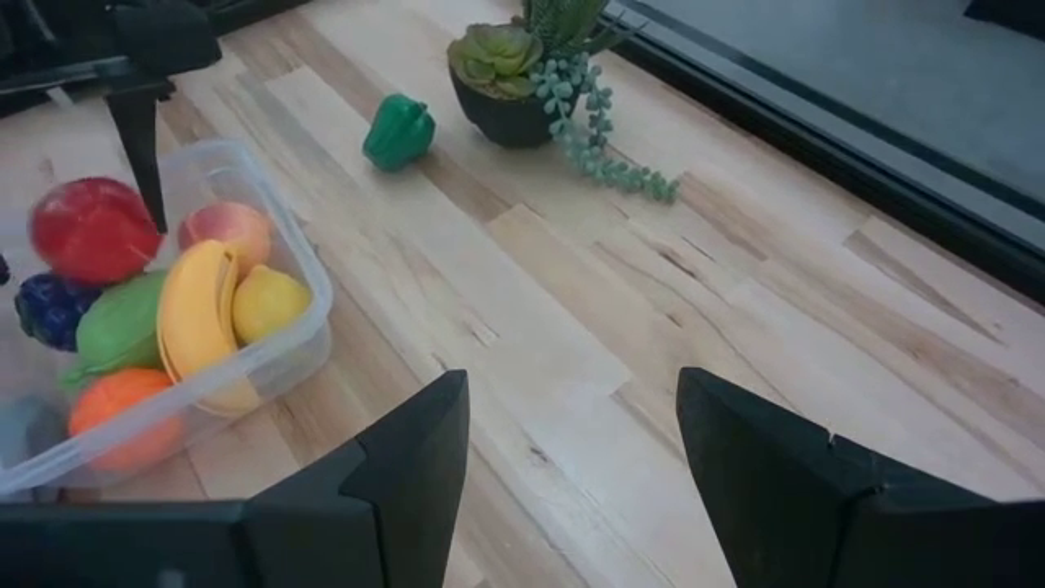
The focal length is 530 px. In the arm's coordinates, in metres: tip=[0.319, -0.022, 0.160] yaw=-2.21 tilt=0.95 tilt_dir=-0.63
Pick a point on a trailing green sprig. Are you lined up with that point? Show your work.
Trailing green sprig: pixel (564, 79)
Where the gripper would land if lowered straight down: (549, 540)
Error right in the image ~ 0.014 m
Error up in the image ~ 0.287 m
Image right, in the arm's axes = (cos(yaw), sin(yaw)) = (cos(-2.21), sin(-2.21)) = (-0.597, -0.803)
Image up, in the arm's axes = (-sin(yaw), cos(yaw)) = (0.803, -0.597)
Move = error right * image right + error up * image up = 0.014 * (-0.597, -0.803) + 0.287 * (0.803, -0.597) = (0.222, -0.183) m
New position = tip + move = (0.319, -0.022) + (0.222, -0.183) = (0.541, -0.205) m
Distance to move = sqrt(0.222**2 + (-0.183)**2) = 0.288 m
Lined up (within 0.02 m)? 0.288 >= 0.02, so no
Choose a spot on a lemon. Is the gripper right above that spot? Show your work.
Lemon: pixel (270, 299)
Where the gripper would land if lowered straight down: (549, 540)
Error right in the image ~ -0.153 m
Error up in the image ~ 0.115 m
Image right, in the arm's axes = (cos(yaw), sin(yaw)) = (cos(-2.21), sin(-2.21)) = (-0.597, -0.803)
Image up, in the arm's axes = (-sin(yaw), cos(yaw)) = (0.803, -0.597)
Move = error right * image right + error up * image up = -0.153 * (-0.597, -0.803) + 0.115 * (0.803, -0.597) = (0.184, 0.054) m
New position = tip + move = (0.319, -0.022) + (0.184, 0.054) = (0.503, 0.032) m
Distance to move = sqrt(0.184**2 + 0.054**2) = 0.192 m
Lined up (within 0.02 m)? 0.192 >= 0.02, so no
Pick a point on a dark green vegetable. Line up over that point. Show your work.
Dark green vegetable: pixel (400, 136)
Where the gripper would land if lowered straight down: (549, 540)
Error right in the image ~ -0.103 m
Error up in the image ~ 0.265 m
Image right, in the arm's axes = (cos(yaw), sin(yaw)) = (cos(-2.21), sin(-2.21)) = (-0.597, -0.803)
Image up, in the arm's axes = (-sin(yaw), cos(yaw)) = (0.803, -0.597)
Move = error right * image right + error up * image up = -0.103 * (-0.597, -0.803) + 0.265 * (0.803, -0.597) = (0.274, -0.075) m
New position = tip + move = (0.319, -0.022) + (0.274, -0.075) = (0.593, -0.097) m
Distance to move = sqrt(0.274**2 + (-0.075)**2) = 0.284 m
Already lined up (within 0.02 m)? 0.284 >= 0.02, so no
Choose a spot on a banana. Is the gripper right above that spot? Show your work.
Banana: pixel (193, 319)
Where the gripper would land if lowered straight down: (549, 540)
Error right in the image ~ -0.181 m
Error up in the image ~ 0.095 m
Image right, in the arm's axes = (cos(yaw), sin(yaw)) = (cos(-2.21), sin(-2.21)) = (-0.597, -0.803)
Image up, in the arm's axes = (-sin(yaw), cos(yaw)) = (0.803, -0.597)
Move = error right * image right + error up * image up = -0.181 * (-0.597, -0.803) + 0.095 * (0.803, -0.597) = (0.184, 0.089) m
New position = tip + move = (0.319, -0.022) + (0.184, 0.089) = (0.503, 0.067) m
Distance to move = sqrt(0.184**2 + 0.089**2) = 0.204 m
Lined up (within 0.02 m)? 0.204 >= 0.02, so no
